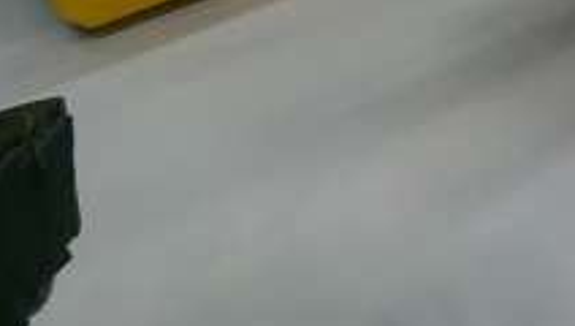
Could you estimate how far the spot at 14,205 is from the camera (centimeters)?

Its depth is about 7.8 cm.

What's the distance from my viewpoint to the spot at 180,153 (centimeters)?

Around 22.5 cm.

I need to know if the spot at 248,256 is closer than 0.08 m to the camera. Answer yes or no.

No.

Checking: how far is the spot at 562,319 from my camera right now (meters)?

Approximately 0.175 m.

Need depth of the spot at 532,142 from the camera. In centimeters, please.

That's 21.8 cm.

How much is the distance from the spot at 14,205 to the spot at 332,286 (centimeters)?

approx 12.3 cm

